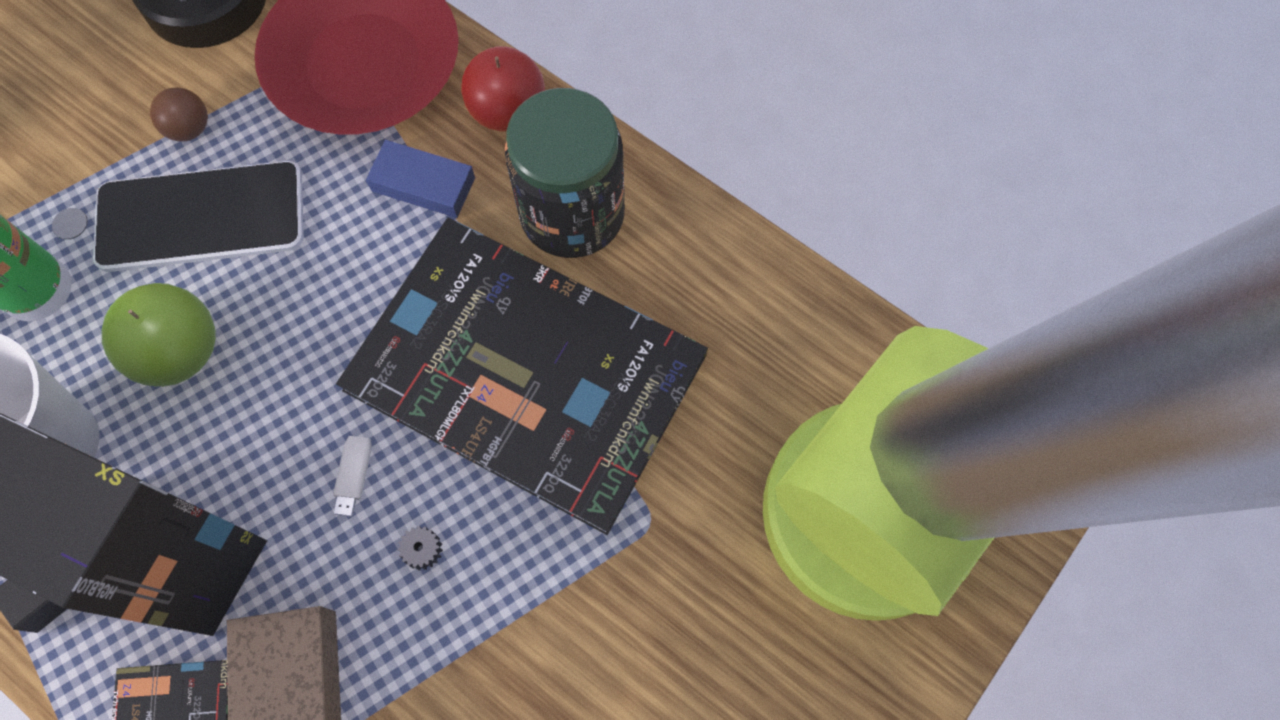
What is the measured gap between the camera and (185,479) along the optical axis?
69.6 cm

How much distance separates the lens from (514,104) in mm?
743

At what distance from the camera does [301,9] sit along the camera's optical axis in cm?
80.6

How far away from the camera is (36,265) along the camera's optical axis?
27.57 inches

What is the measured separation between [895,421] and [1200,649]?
1.10m

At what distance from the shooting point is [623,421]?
0.69 m

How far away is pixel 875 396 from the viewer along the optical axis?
546 millimetres

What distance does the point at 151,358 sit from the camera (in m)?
0.67

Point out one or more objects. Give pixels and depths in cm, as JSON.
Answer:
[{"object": "gear", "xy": [413, 545], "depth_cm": 66.7}, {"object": "book", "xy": [525, 373], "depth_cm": 70.4}]

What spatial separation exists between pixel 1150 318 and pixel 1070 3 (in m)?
1.59

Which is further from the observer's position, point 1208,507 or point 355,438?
point 355,438

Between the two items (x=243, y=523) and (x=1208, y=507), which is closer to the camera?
(x=1208, y=507)

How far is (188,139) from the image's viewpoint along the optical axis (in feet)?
2.52

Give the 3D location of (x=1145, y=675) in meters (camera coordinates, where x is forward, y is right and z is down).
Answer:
(1.329, 0.658, 0.411)

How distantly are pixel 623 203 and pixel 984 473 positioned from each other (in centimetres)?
39.1

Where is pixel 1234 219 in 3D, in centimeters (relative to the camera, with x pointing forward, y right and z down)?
(154.7, 90.1, -21.3)

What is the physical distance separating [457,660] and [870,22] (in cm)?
134.6

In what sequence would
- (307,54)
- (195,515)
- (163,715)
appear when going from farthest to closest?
(307,54) > (163,715) > (195,515)
